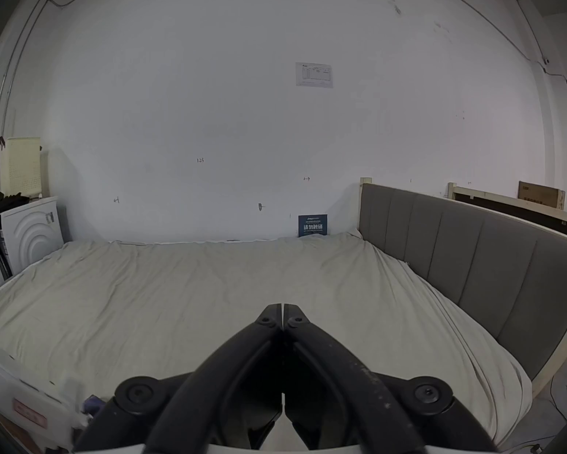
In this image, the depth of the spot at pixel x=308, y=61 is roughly 98 centimeters.
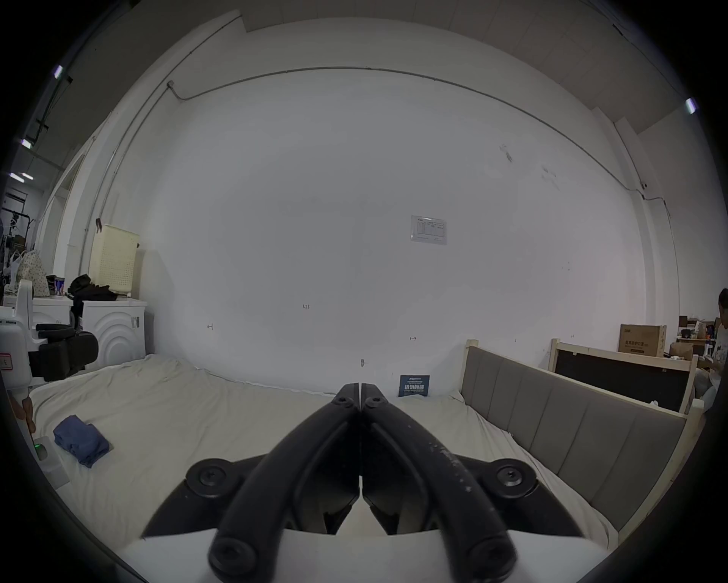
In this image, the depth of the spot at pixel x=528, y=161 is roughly 131 centimeters.
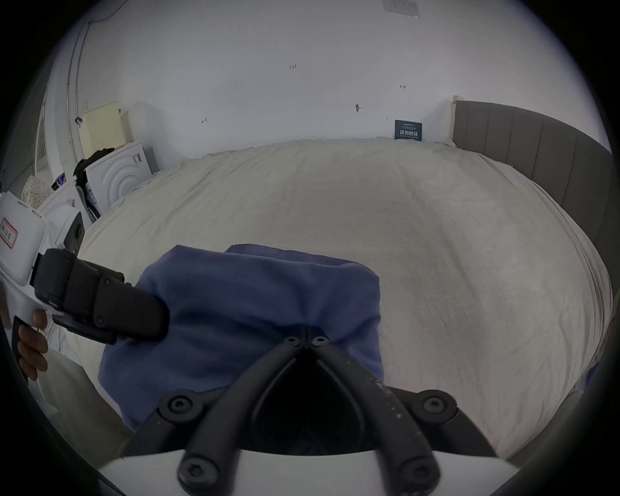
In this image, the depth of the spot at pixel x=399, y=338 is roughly 12 centimeters.
